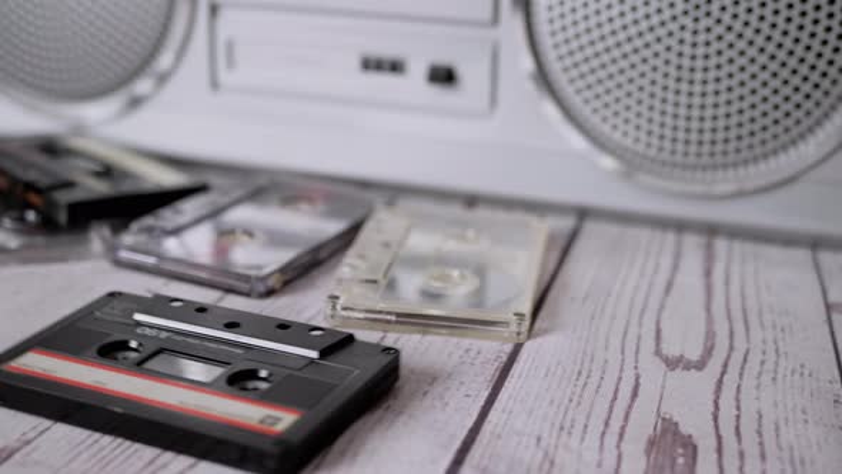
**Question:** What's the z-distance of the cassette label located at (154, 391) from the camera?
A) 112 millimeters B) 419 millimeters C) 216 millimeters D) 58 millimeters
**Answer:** B

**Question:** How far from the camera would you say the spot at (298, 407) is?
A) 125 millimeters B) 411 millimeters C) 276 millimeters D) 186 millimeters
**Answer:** B

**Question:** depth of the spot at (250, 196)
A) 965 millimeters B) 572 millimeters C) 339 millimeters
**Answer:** B

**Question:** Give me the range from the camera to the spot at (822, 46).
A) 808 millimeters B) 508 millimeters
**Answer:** B

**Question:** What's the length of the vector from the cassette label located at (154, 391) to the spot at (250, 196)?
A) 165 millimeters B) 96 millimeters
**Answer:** A

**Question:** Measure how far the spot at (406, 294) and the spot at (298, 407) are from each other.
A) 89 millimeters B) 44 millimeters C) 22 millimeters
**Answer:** A

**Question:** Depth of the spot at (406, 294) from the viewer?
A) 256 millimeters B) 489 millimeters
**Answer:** B

